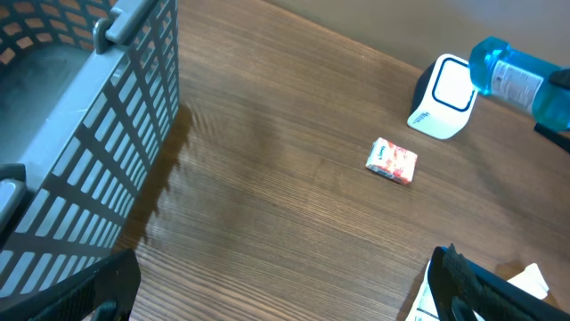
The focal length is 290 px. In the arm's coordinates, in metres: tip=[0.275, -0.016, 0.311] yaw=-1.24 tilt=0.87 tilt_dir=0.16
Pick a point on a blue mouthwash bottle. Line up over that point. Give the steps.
Blue mouthwash bottle: pixel (509, 72)
Where the gripper would land: (237, 276)
Offset right in the image ~ 0.290 m
Offset up in the image ~ 0.222 m
Image right, in the arm's axes = (cos(yaw), sin(yaw)) = (cos(-1.24), sin(-1.24)) = (0.325, -0.946)
Image up, in the arm's axes = (-sin(yaw), cos(yaw)) = (0.946, 0.325)
Move = offset right * image right + offset up * image up = 0.290 * (0.325, -0.946) + 0.222 * (0.946, 0.325) = (0.304, -0.202) m
Target = tip + move = (0.275, -0.016) + (0.304, -0.202) = (0.579, -0.218) m
Distance to move = sqrt(0.304**2 + (-0.202)**2) = 0.365 m
Lined up before the move (within 0.02 m)? 0.365 >= 0.02, so no
